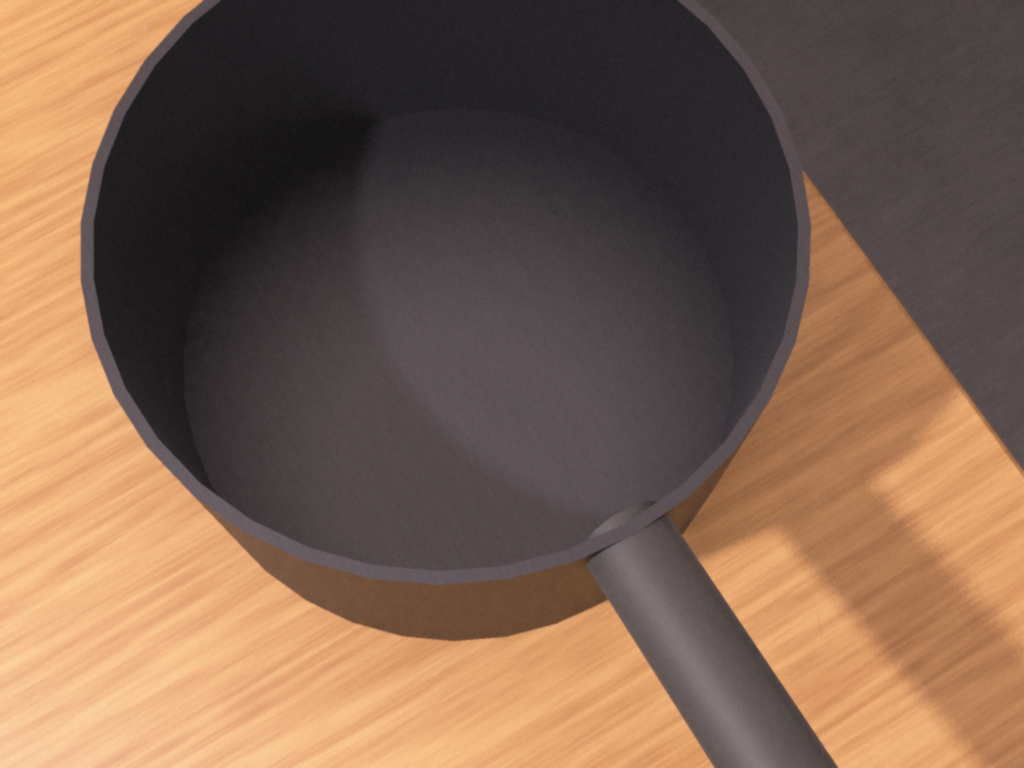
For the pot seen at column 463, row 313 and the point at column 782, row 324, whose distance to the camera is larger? pot seen at column 463, row 313
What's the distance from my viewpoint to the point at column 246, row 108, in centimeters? 41.9
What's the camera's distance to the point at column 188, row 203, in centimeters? 42.0
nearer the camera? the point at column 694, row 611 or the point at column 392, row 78 point at column 694, row 611
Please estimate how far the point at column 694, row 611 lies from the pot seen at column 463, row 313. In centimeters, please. 15.0
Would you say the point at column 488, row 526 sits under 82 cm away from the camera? yes
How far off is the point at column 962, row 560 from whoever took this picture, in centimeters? 42.7
